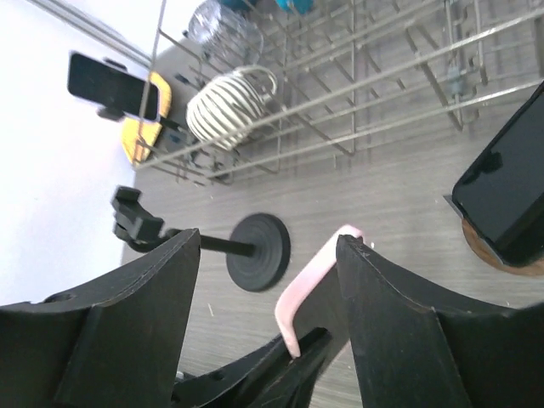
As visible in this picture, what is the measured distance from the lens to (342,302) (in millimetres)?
221

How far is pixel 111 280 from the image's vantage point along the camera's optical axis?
90mm

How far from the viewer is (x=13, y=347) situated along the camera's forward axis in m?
0.049

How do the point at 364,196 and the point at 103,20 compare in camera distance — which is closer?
the point at 364,196

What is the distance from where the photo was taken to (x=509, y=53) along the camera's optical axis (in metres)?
0.326

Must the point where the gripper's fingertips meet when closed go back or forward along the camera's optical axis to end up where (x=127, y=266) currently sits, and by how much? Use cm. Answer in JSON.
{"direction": "back", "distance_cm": 4.8}

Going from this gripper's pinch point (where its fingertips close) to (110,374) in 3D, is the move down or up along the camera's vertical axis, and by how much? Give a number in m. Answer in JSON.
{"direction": "down", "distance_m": 0.019}

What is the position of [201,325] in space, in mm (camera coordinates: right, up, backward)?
(-114, -191, -522)

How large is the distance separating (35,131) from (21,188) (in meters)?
0.125

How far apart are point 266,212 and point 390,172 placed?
18.6cm

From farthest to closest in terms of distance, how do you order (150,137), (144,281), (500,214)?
1. (150,137)
2. (500,214)
3. (144,281)

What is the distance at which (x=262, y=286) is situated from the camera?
0.444m

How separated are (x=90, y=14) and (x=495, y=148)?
0.905 m

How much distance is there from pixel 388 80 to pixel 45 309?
0.427 meters

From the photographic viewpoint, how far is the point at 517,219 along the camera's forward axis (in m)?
0.217

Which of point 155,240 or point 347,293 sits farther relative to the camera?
point 155,240

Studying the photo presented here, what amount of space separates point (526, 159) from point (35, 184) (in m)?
0.811

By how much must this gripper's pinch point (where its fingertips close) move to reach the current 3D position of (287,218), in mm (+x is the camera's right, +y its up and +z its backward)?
(23, -3, -310)

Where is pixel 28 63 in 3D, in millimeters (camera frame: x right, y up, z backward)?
(-519, 298, -698)

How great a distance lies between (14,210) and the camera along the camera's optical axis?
65.5 centimetres

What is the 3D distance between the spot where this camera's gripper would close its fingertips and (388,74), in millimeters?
153

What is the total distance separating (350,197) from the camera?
405 millimetres

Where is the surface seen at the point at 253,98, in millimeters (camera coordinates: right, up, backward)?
(-25, 134, -422)

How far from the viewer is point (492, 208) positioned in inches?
9.14

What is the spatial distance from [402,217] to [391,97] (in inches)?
5.66

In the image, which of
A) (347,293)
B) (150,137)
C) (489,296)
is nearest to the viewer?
(347,293)

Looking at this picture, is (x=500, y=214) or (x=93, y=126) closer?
(x=500, y=214)
